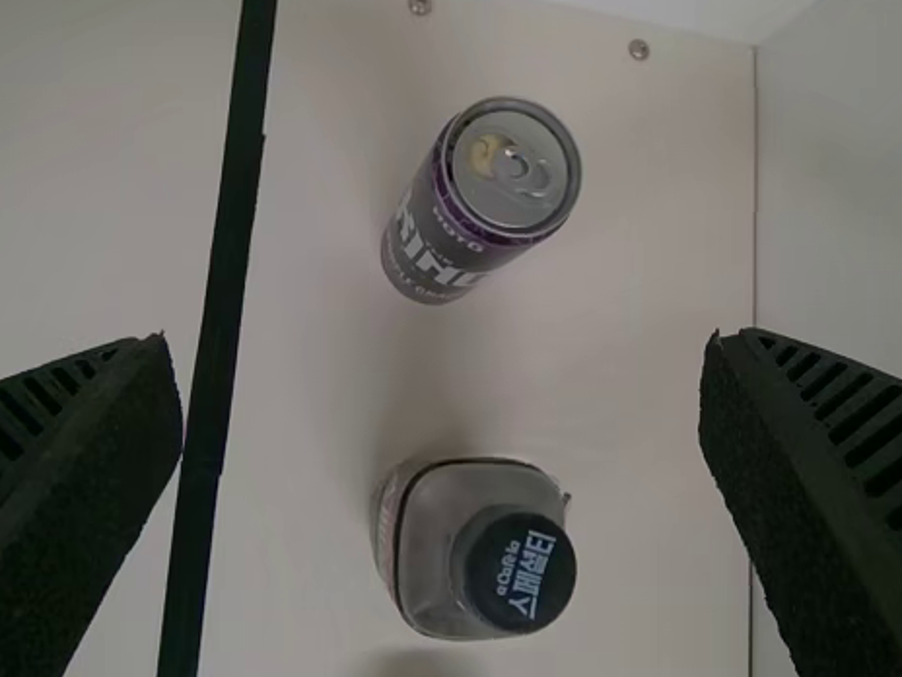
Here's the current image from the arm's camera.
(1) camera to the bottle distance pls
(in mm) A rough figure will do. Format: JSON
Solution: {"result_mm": 244}
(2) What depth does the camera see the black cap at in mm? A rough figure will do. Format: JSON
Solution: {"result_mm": 247}
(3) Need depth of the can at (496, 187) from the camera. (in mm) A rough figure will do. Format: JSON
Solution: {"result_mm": 281}
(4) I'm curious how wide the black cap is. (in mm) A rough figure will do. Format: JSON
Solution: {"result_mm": 37}
